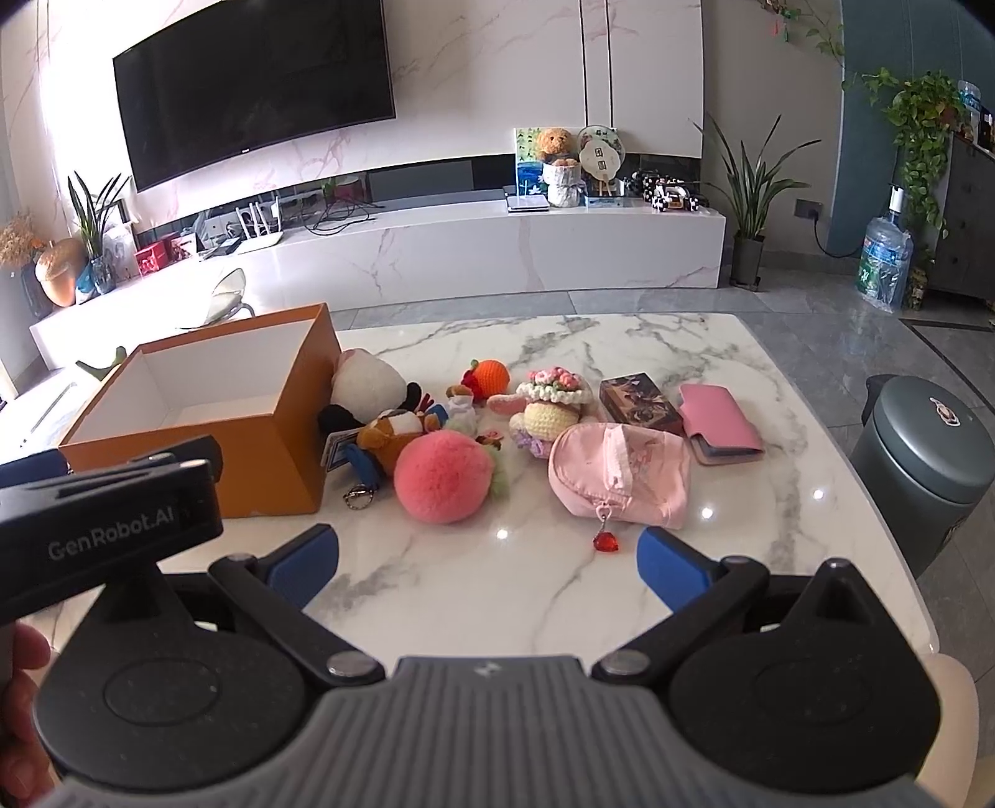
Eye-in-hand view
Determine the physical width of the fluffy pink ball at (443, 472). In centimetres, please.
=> 7.8
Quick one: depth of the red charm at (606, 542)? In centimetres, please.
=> 35.8
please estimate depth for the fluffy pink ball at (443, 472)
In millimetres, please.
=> 366
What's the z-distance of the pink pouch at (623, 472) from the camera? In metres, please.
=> 0.348
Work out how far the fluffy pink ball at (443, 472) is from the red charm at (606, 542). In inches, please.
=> 5.6
